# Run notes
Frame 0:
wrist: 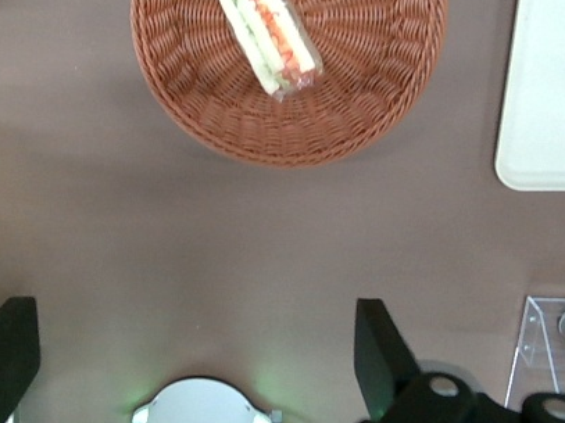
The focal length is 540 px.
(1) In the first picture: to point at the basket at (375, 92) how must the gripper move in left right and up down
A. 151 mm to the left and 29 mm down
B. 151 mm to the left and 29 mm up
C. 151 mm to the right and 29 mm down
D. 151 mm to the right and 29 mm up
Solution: D
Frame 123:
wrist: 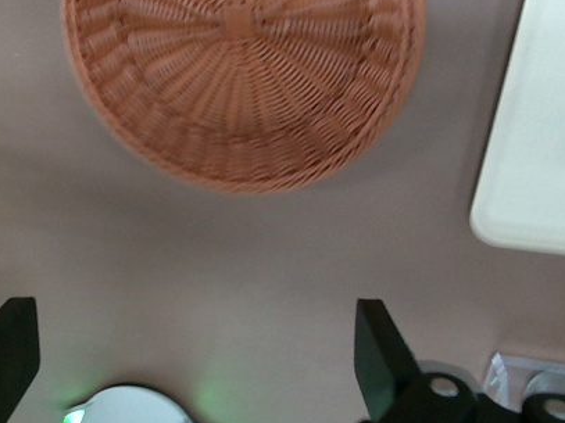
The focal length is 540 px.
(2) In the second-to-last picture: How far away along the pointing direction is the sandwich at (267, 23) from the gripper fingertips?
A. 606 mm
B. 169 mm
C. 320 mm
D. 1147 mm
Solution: C
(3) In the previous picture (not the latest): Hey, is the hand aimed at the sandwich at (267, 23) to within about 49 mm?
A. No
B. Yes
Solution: A
